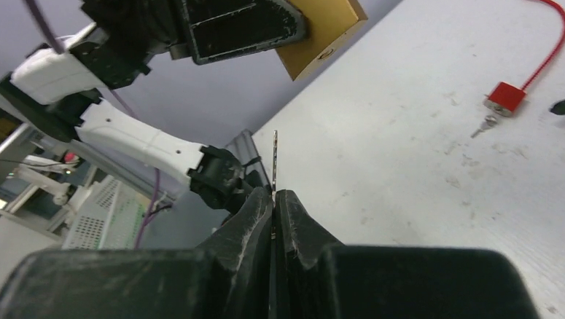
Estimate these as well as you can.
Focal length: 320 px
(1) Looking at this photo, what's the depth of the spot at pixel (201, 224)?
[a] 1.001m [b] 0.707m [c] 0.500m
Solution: [b]
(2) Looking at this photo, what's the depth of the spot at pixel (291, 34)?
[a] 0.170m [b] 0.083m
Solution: [a]
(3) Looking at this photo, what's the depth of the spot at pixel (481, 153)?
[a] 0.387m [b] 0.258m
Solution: [a]
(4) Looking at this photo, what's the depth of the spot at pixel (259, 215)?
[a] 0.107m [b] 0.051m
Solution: [a]
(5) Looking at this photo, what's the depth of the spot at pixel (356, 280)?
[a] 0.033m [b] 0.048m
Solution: [a]
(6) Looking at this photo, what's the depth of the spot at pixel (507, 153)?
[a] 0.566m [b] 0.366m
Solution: [b]
